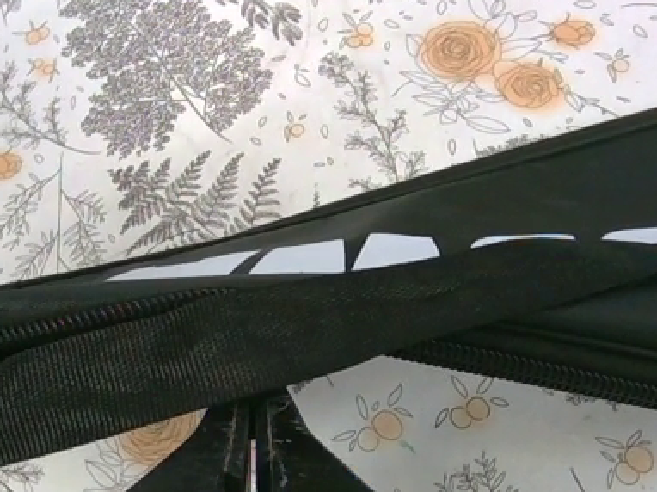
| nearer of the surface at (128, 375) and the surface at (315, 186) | The surface at (128, 375) |
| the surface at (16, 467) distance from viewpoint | 27.5 centimeters |
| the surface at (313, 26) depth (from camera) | 38.0 centimeters |
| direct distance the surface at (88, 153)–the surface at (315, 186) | 12.5 centimeters |
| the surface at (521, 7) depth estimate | 37.1 centimeters |
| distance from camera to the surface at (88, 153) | 35.3 centimeters |
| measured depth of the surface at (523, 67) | 35.3 centimeters |
